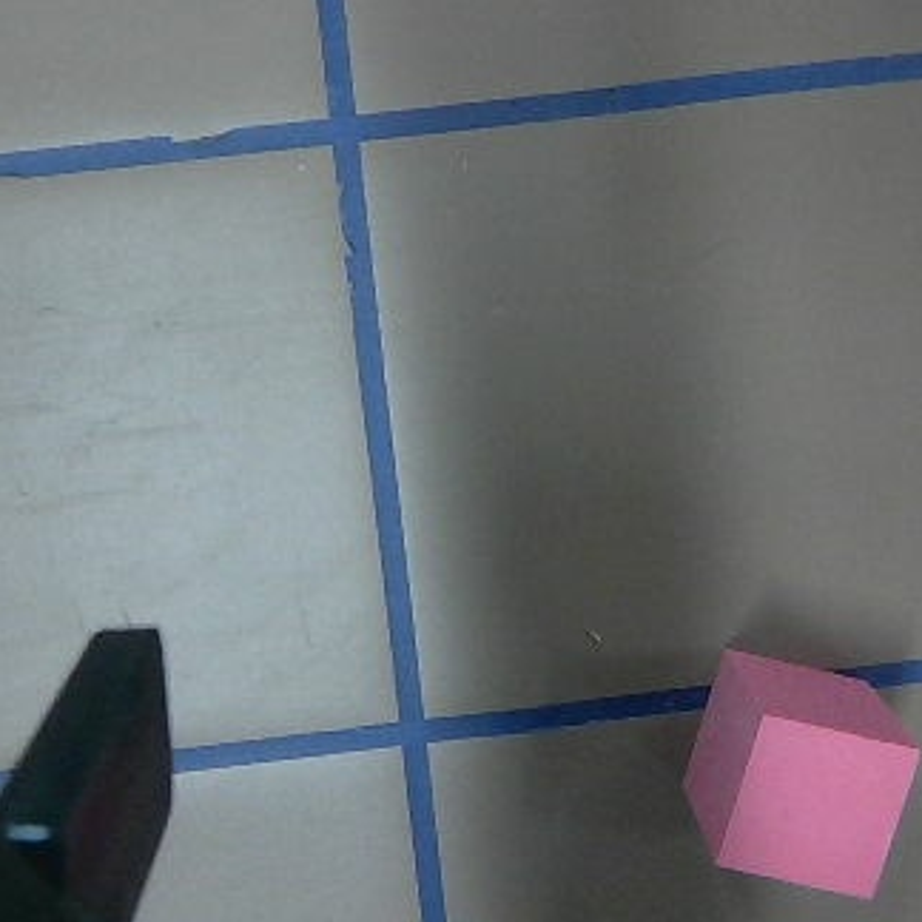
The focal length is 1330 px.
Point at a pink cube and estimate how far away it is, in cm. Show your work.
Pixel: (803, 761)
Edges: (695, 744), (902, 806)
Apparent span = √((902 - 695)² + (806 - 744)²) = 216 px
Real span ≈ 8.0 cm
Distance from the camera = focal length · real span / apparent span = 1330 · 8.0 / 216 = 49.3 cm
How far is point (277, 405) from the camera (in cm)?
50.8
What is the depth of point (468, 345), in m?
0.507
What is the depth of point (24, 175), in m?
0.492
